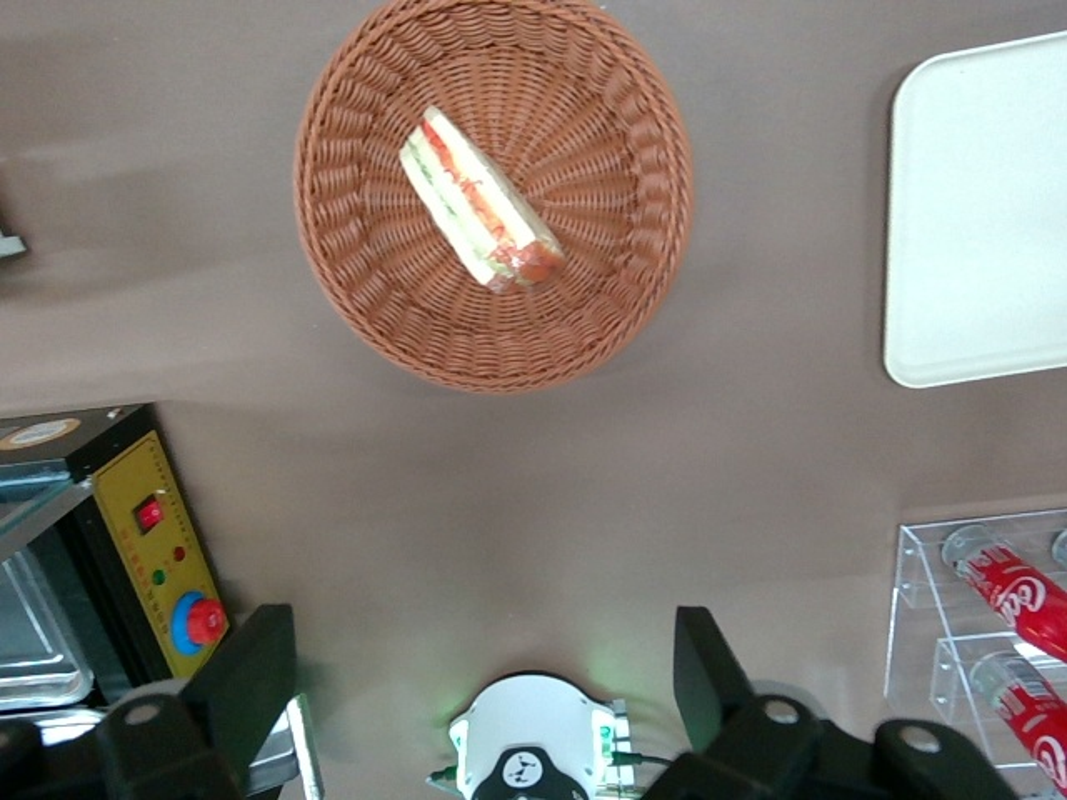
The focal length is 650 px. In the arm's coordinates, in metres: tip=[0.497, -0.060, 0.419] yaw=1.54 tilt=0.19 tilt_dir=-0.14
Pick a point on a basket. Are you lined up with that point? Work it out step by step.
Basket: at (551, 87)
Going straight down, the gripper lands at: (530, 300)
Error right in the image ≈ 0.018 m
Error up in the image ≈ 0.162 m
Image right, in the arm's axes = (cos(yaw), sin(yaw)) = (cos(1.54), sin(1.54)) = (0.031, 1.000)
Image up, in the arm's axes = (-sin(yaw), cos(yaw)) = (-1.000, 0.031)
Move = error right · image right + error up · image up = 0.018 · (0.031, 1.000) + 0.162 · (-1.000, 0.031) = (-0.161, 0.023) m
New position = tip + move = (0.497, -0.060) + (-0.161, 0.023) = (0.336, -0.037) m
Distance to move = √((-0.161)² + 0.023²) = 0.163 m
Lined up (within 0.02 m)? 0.163 ≥ 0.02, so no
